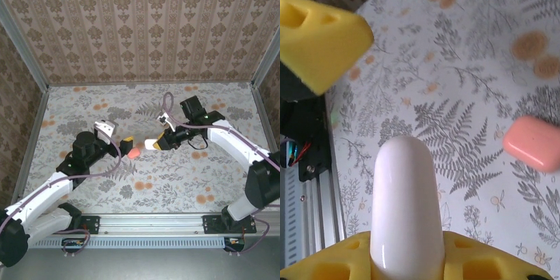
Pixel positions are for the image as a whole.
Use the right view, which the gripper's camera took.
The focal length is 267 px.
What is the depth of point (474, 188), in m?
0.29
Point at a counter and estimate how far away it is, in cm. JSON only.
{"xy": [476, 84], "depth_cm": 33.6}
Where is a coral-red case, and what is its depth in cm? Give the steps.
Location: (537, 143)
Endpoints: (526, 164), (550, 123)
Span in the image = √((550 - 526)² + (164 - 123)²) = 48 px
True span ≈ 4.5 cm
Depth = focal length · true span / span in the image = 267 · 4.5 / 48 = 25.0 cm
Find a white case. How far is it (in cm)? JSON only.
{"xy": [407, 214], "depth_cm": 7.4}
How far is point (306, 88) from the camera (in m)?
0.13
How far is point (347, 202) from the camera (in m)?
0.39
